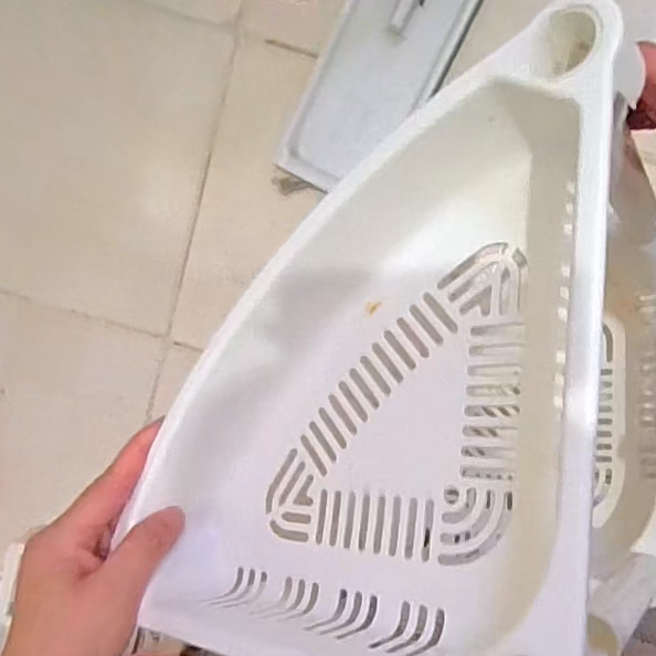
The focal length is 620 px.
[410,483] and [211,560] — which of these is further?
[211,560]

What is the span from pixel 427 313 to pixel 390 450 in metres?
0.073

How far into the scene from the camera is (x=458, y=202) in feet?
1.026

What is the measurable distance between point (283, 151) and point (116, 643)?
459mm

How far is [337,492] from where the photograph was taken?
0.330m

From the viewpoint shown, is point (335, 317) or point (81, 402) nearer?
point (335, 317)

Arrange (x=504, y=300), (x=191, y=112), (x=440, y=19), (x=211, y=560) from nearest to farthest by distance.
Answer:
(x=504, y=300), (x=211, y=560), (x=440, y=19), (x=191, y=112)

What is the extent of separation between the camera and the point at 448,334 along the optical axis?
1.009 feet

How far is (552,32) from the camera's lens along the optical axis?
254 millimetres

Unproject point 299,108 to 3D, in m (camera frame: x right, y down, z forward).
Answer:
(-0.018, -0.200, 0.635)

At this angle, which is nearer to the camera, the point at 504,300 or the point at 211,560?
the point at 504,300

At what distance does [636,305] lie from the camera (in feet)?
1.511

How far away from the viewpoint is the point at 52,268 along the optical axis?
704mm

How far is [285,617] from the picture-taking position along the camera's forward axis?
303 millimetres

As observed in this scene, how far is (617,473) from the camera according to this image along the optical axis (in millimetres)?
439

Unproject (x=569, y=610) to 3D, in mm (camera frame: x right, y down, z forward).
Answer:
(80, 94, 184)

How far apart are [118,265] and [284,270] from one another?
40.2 cm

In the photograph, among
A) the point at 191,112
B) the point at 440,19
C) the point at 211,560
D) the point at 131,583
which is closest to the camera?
the point at 131,583

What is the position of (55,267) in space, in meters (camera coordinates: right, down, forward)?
(-0.266, -0.052, 0.704)

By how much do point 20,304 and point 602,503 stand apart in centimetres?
60.7

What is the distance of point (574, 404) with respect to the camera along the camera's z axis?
0.664 feet

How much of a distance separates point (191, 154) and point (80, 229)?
14.0cm

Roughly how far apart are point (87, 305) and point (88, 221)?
0.084 meters
